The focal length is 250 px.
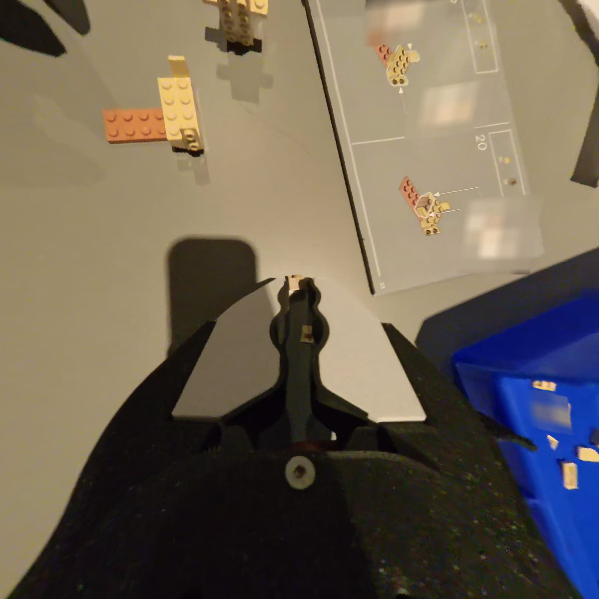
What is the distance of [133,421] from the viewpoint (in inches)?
2.43

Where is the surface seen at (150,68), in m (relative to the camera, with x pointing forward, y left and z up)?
(0.141, 0.084, 0.129)

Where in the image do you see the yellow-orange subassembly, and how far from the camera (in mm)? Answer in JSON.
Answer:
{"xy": [155, 119], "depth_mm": 137}

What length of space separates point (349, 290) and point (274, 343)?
77 millimetres

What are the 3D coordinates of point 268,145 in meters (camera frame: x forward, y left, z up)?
(0.150, 0.018, 0.092)

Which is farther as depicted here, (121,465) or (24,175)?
(24,175)

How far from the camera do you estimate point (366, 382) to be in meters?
0.07

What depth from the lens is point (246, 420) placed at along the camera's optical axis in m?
0.07

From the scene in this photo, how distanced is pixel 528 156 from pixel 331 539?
0.25 metres

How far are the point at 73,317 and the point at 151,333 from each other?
1.53 inches

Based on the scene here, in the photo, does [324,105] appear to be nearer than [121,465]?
No

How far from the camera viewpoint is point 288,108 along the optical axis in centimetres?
15.2

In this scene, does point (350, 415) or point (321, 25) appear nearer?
point (350, 415)

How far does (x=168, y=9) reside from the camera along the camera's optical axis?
14.3cm

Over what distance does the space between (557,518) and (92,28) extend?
33.5cm

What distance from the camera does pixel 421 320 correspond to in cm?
16.1

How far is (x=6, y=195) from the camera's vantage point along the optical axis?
0.13m

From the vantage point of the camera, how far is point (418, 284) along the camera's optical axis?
15.8 cm
